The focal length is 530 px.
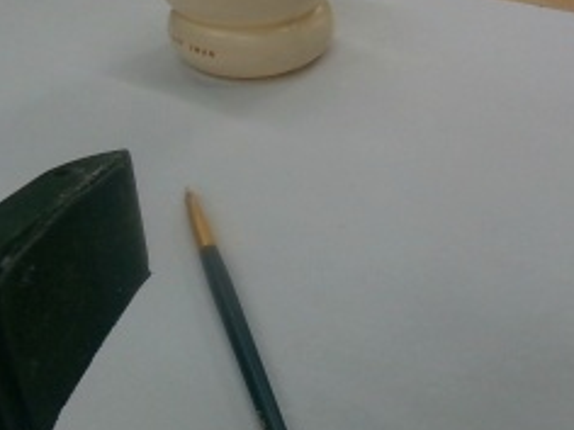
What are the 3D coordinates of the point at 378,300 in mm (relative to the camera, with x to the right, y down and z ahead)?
(34, 31, 193)

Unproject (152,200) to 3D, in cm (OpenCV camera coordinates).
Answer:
(-5.8, -0.7, 24.6)

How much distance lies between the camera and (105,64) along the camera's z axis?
345 mm

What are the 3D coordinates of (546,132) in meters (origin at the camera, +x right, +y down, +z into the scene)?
(0.134, -0.043, 0.256)

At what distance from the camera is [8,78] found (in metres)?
0.339

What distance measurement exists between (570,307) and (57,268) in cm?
17.1

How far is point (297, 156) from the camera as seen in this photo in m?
0.260

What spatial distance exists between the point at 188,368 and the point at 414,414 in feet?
0.245

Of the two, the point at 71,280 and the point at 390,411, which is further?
the point at 390,411

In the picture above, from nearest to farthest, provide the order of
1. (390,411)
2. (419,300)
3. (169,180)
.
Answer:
1. (390,411)
2. (419,300)
3. (169,180)

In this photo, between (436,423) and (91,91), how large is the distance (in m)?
0.263

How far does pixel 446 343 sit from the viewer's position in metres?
0.176

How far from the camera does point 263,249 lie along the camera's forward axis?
21.8cm

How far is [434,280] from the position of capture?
19.7 cm

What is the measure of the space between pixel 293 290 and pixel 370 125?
11.3 centimetres

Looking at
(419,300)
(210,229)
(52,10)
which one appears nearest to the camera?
(419,300)

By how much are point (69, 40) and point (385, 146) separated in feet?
0.788

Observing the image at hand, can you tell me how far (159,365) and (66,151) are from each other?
5.50 inches

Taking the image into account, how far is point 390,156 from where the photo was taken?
253 mm

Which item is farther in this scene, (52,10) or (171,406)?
(52,10)

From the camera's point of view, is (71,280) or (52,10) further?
(52,10)

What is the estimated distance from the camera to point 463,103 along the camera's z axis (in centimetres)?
28.2

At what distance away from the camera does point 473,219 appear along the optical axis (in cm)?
21.6
